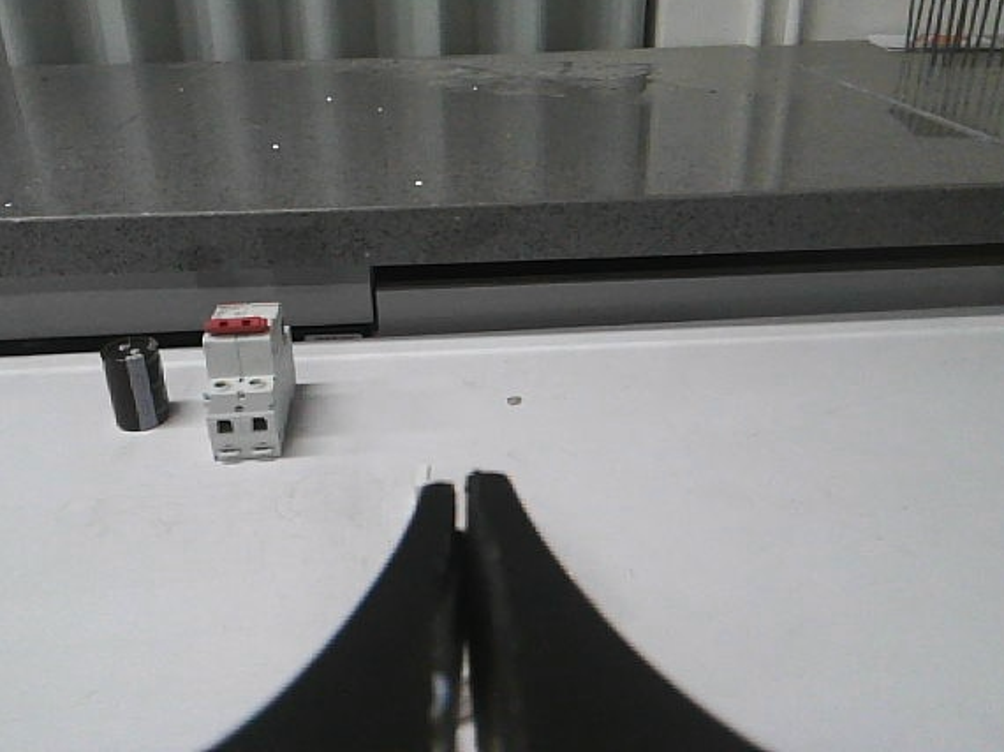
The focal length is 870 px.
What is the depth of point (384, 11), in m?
1.120
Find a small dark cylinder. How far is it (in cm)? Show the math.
Position in the image: (134, 372)
Endpoints: (126, 337), (146, 428)
Size in the image = sqrt((146 - 126)^2 + (428 - 337)^2) = 93 px
Physical size: about 5.2 cm
Distance = focal length * physical size / size in the image = 870 * 5.2 / 93 = 48.6 cm
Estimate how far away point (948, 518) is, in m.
0.407
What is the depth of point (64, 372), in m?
0.552
